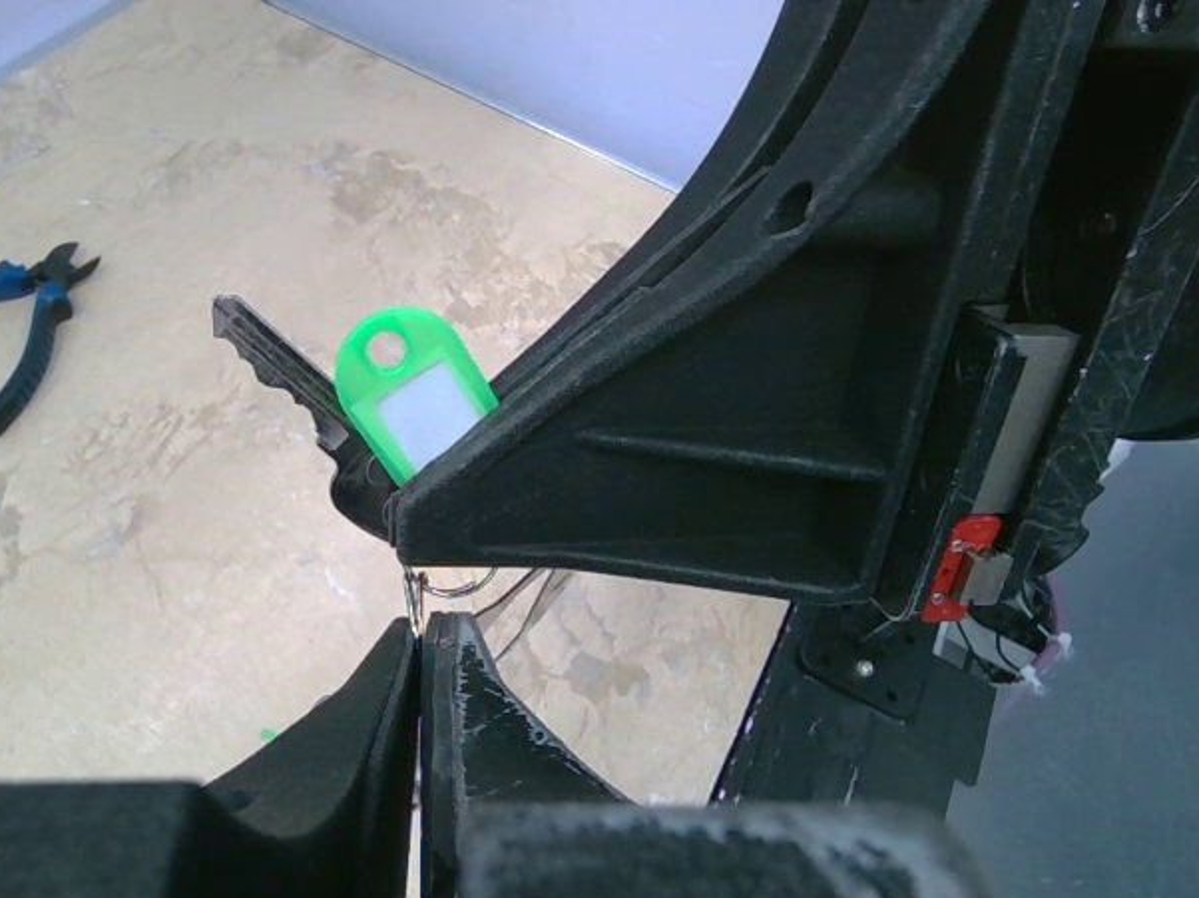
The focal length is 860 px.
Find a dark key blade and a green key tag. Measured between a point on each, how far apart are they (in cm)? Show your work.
Dark key blade: pixel (289, 373), depth ≈ 14.1 cm
Green key tag: pixel (417, 397), depth ≈ 14.1 cm
Offset in the image plane ≈ 2.1 cm
Depth offset = 14.1 − 14.1 = 0.0 cm
Distance = √(offset in the image plane² + depth offset²) = √(2.1² + 0.0²) = 2.1 cm
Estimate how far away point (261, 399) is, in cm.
55.0
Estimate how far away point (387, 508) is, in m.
0.150
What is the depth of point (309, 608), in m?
0.481
